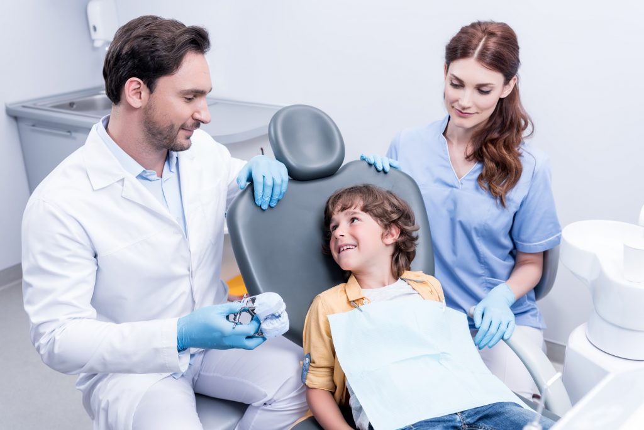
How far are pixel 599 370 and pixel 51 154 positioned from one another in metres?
2.31

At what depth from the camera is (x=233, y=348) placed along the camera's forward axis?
128cm

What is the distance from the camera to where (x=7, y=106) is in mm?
2645

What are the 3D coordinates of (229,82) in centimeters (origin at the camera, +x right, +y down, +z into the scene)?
(-42, -60, 273)

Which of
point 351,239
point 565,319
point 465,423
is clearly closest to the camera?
point 465,423

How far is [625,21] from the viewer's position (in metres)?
1.81

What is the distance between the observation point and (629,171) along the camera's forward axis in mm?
1933

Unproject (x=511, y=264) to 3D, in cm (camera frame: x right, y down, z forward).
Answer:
(51, 13, 162)

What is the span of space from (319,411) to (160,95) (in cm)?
72

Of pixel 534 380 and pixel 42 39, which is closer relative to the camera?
pixel 534 380

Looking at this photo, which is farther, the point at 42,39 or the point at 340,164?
the point at 42,39

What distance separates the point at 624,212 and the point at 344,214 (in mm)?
1113

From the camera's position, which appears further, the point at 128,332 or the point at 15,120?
the point at 15,120

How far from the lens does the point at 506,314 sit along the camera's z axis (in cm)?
139

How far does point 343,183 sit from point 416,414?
582mm

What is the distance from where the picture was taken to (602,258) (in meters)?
1.21

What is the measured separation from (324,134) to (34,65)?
73.4 inches

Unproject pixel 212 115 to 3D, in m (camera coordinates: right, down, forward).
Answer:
(-0.46, -0.42, 2.57)

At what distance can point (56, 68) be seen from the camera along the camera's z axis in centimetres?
282

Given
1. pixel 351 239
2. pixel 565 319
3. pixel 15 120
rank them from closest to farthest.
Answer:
pixel 351 239 → pixel 565 319 → pixel 15 120

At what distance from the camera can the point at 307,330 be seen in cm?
130

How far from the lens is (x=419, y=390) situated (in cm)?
115

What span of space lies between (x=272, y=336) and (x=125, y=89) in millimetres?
592
